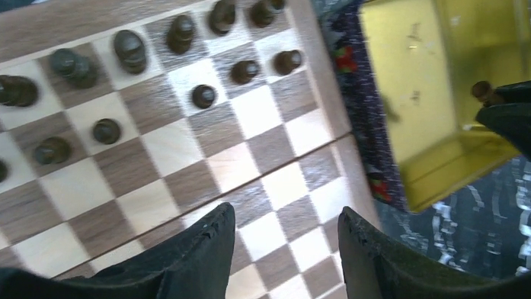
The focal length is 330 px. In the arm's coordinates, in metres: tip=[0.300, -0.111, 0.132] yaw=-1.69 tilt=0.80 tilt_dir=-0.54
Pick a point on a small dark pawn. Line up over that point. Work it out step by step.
Small dark pawn: at (10, 89)
Where the gripper would land: (236, 177)
Offset right in the image ~ -0.114 m
Offset up in the image ~ 0.055 m
Image right, in the arm's axes = (cos(yaw), sin(yaw)) = (cos(-1.69), sin(-1.69)) = (-0.119, -0.993)
Image up, in the arm's axes = (-sin(yaw), cos(yaw)) = (0.993, -0.119)
Move = offset right * image right + offset up * image up = -0.114 * (-0.119, -0.993) + 0.055 * (0.993, -0.119) = (0.068, 0.107) m
Goal = tip + move = (0.300, -0.111) + (0.068, 0.107) = (0.368, -0.004) m
Length of the move = sqrt(0.068**2 + 0.107**2) = 0.127 m
Lined up before moving (within 0.02 m)? 0.127 >= 0.02, so no
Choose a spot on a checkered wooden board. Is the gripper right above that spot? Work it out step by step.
Checkered wooden board: at (75, 214)
Where the gripper would land: (236, 177)
Offset right in the image ~ -0.102 m
Offset up in the image ~ -0.016 m
Image right, in the arm's axes = (cos(yaw), sin(yaw)) = (cos(-1.69), sin(-1.69)) = (-0.119, -0.993)
Image up, in the arm's axes = (-sin(yaw), cos(yaw)) = (0.993, -0.119)
Move = offset right * image right + offset up * image up = -0.102 * (-0.119, -0.993) + (-0.016) * (0.993, -0.119) = (-0.004, 0.103) m
Goal = tip + move = (0.300, -0.111) + (-0.004, 0.103) = (0.296, -0.008) m
Length of the move = sqrt((-0.004)**2 + 0.103**2) = 0.103 m
Lined up (within 0.02 m)? 0.103 >= 0.02, so no
